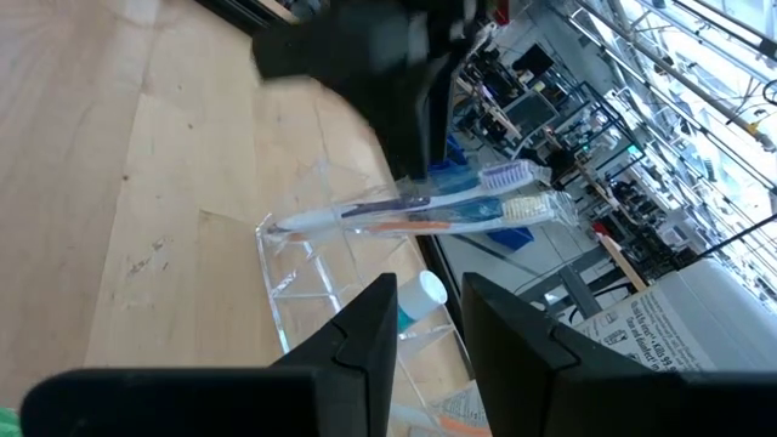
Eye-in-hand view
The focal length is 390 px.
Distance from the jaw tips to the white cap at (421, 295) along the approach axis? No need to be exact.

About 9 cm

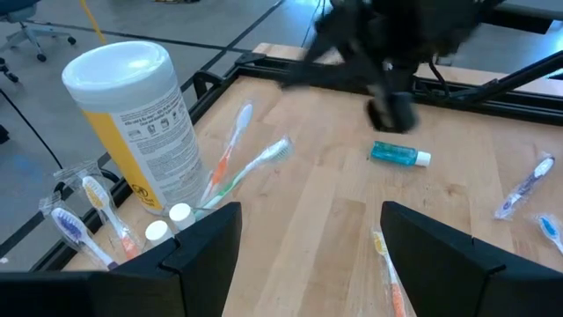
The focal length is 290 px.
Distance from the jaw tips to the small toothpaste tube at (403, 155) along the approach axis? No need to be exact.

About 33 cm

